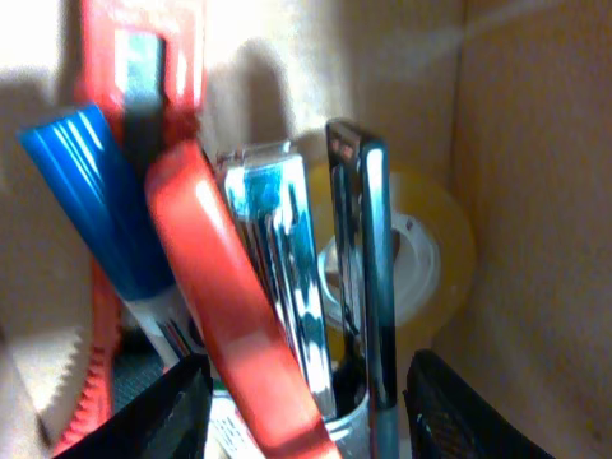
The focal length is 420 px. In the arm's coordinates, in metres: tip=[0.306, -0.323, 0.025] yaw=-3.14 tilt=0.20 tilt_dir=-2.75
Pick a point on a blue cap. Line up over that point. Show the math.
Blue cap: at (73, 148)
Where the gripper would land: (298, 376)
Error right in the picture ≈ -0.039 m
Error up in the picture ≈ 0.052 m
Picture right, in the arm's axes = (cos(yaw), sin(yaw)) = (cos(-3.14), sin(-3.14)) = (-1.000, -0.002)
Picture up, in the arm's axes = (-sin(yaw), cos(yaw)) = (0.002, -1.000)
Move = error right * picture right + error up * picture up = -0.039 * (-1.000, -0.002) + 0.052 * (0.002, -1.000) = (0.039, -0.052) m
New position = tip + move = (0.306, -0.323) + (0.039, -0.052) = (0.345, -0.375) m
Length of the move = sqrt(0.039^2 + (-0.052)^2) = 0.065 m
Lined up already (within 0.02 m)? 0.065 >= 0.02, so no
